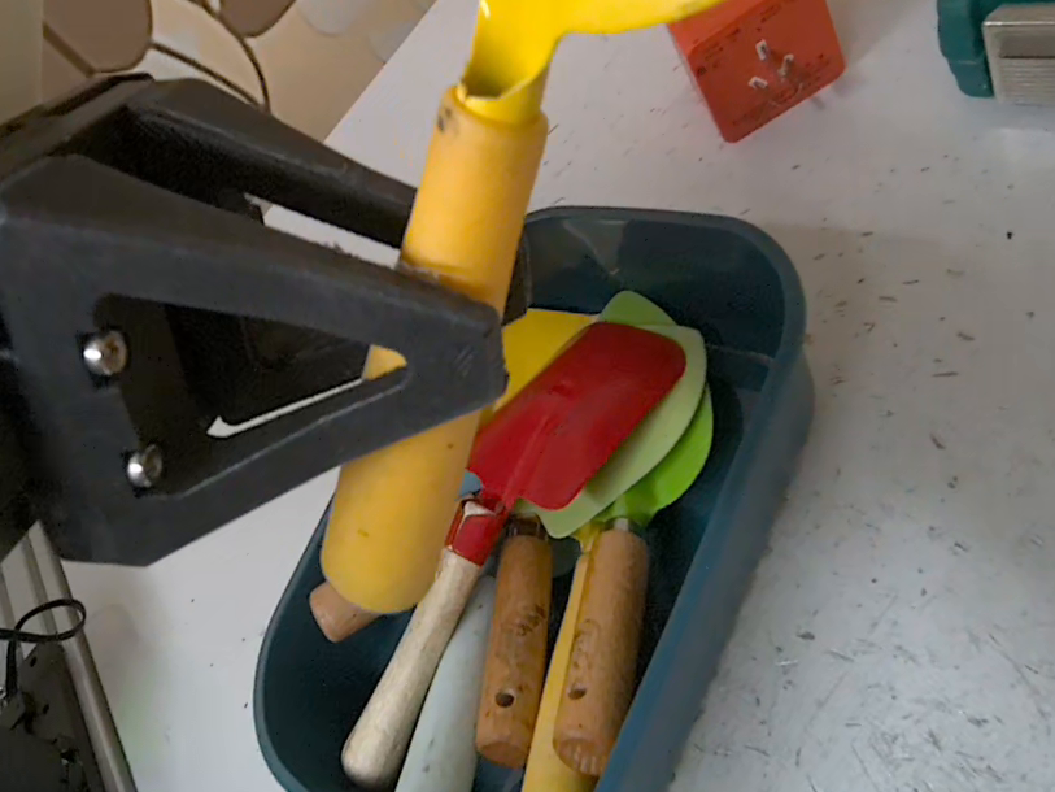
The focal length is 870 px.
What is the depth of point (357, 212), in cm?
16.3
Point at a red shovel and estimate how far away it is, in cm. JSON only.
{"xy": [545, 444], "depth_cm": 33.7}
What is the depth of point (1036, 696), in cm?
25.5
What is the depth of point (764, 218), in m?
0.385
